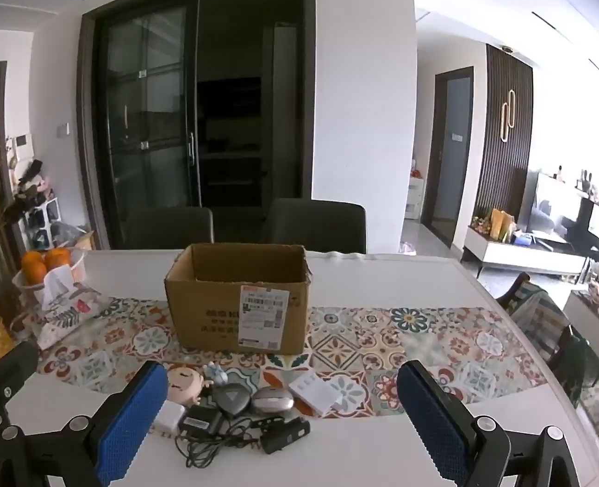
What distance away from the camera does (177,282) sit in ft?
1.394

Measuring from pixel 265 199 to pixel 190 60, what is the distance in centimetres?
111.3

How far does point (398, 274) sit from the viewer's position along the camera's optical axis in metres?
0.802

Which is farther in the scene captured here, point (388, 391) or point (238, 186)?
point (238, 186)

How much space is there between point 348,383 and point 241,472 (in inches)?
9.08

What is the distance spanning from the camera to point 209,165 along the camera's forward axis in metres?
3.119

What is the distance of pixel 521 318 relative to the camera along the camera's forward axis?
61.9cm

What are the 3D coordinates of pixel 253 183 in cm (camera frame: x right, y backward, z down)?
(-51.4, -321.2, -70.2)

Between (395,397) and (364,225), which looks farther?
(364,225)

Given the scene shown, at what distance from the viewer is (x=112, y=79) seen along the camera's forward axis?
1417 mm

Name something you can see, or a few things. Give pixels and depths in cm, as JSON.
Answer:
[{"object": "white flat card", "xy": [315, 392], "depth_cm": 39.8}, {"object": "black plug", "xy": [285, 436], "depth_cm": 31.4}, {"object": "silver oval case", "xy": [273, 401], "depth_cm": 36.3}]

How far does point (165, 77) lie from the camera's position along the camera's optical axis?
4.841ft

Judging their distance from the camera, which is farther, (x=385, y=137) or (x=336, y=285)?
(x=385, y=137)

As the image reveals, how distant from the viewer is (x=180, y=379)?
37.7 cm

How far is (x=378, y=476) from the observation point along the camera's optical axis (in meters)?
0.274

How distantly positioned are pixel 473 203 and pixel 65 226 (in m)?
3.617

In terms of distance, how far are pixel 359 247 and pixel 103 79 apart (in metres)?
1.997

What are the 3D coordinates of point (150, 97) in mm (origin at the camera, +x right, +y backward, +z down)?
(-947, -1520, -999)
